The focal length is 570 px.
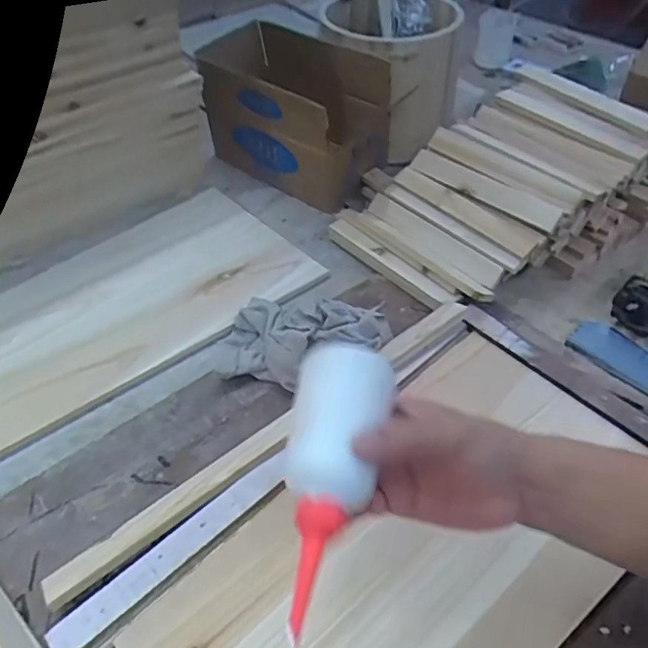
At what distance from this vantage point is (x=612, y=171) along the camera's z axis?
0.637m

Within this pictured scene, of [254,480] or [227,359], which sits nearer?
[254,480]

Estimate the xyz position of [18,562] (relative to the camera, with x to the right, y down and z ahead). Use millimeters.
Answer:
(-240, 187, 449)

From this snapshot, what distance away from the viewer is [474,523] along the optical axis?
1.239 ft

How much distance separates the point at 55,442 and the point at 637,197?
27.79 inches

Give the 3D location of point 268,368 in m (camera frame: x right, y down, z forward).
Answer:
(-0.056, 0.044, 0.568)

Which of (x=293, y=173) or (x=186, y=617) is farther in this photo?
(x=293, y=173)

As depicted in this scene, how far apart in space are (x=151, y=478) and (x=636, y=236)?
63.9 centimetres

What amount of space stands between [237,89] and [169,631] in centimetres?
61.7

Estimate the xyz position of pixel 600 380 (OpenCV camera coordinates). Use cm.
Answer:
(27.4, 5.6, 56.9)

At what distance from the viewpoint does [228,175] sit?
0.840 m

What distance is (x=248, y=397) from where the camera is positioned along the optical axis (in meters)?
0.564

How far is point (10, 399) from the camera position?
22.40 inches

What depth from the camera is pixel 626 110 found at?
66.6 centimetres

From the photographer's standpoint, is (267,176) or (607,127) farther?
(267,176)

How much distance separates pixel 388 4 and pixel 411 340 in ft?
1.785

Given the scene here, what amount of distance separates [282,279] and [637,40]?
0.887 metres

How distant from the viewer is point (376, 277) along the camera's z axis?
68.4 centimetres

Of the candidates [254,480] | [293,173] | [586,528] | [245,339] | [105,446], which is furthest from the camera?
[293,173]

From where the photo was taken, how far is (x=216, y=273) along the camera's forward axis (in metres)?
0.680

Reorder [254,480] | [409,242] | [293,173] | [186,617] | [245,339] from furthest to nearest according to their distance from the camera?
[293,173]
[409,242]
[245,339]
[254,480]
[186,617]

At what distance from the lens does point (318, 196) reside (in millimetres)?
782

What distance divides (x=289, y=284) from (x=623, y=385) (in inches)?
14.30
